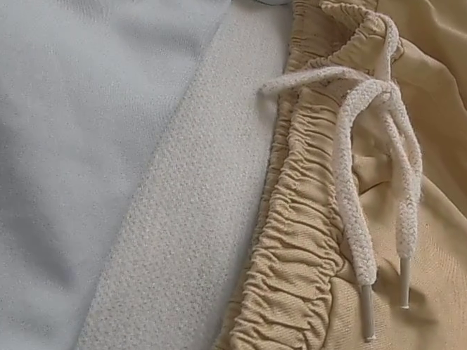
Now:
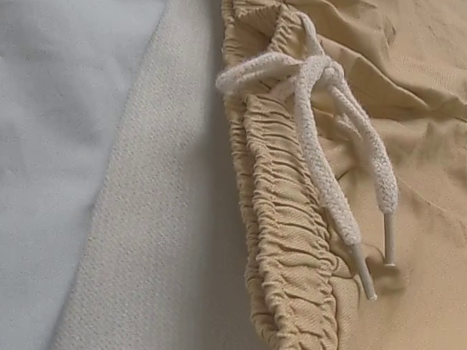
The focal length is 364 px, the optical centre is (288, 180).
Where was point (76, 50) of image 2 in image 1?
[60, 125]
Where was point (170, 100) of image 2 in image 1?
[193, 203]
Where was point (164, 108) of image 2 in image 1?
[185, 215]
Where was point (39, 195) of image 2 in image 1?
out of view
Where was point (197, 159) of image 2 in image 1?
[226, 293]
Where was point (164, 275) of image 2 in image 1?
out of view
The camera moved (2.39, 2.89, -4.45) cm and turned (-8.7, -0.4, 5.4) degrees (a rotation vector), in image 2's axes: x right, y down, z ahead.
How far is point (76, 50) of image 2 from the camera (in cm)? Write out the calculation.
Match in image 1: (60, 125)
Lens distortion: too large to triangulate
Estimated depth ~ 12.0 cm
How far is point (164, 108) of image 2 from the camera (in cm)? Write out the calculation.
Match in image 1: (185, 215)
Lens distortion: small
Corrected for the turn = (185, 215) rotated by (8.7, 0.4, -5.4) degrees = (189, 169)
Disparity in y = 169 - 108 = 61 px
Pixels from centre = 169 - 180 = -11 px
Depth = (focal length * move down - pixels from centre * move ahead) / disparity = (364 * 2.89 - (-11) * (-4.45)) / 61 = (1051.96 - 48.95) / 61 = 1003.01 / 61 = 16.4 cm
